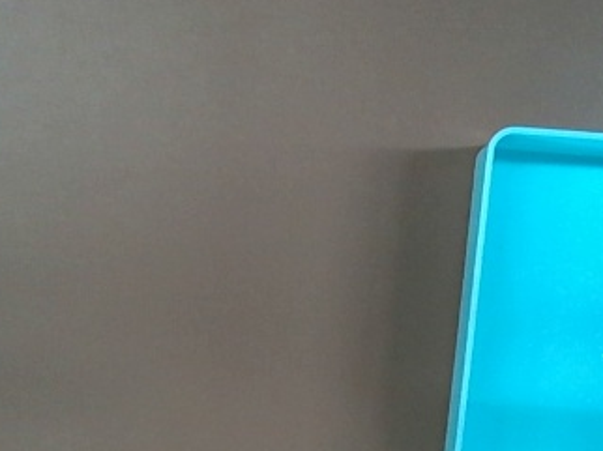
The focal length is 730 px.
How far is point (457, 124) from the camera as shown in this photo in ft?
1.71

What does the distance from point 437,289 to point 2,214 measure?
32.8cm

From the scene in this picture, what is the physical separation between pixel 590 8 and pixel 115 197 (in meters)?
0.36

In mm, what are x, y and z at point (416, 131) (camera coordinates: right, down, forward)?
(83, -66, 523)

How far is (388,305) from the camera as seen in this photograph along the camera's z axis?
1.758ft

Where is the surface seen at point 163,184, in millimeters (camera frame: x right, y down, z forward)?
(-100, -29, 541)

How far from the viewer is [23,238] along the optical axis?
1.815ft

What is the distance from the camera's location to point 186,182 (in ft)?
1.77

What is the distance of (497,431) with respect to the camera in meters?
0.54

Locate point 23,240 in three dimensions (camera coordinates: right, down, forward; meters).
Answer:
(-0.208, 0.012, 0.553)

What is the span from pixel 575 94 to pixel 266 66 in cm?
21.9

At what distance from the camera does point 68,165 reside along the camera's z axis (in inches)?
21.46

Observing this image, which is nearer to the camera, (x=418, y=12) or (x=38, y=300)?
(x=418, y=12)

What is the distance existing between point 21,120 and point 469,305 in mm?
347

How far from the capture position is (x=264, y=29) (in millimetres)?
525

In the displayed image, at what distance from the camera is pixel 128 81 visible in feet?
1.76

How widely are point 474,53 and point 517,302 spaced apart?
0.597 feet

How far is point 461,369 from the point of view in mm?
445

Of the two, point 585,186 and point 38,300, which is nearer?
point 585,186

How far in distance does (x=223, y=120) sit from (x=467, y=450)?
0.31 m
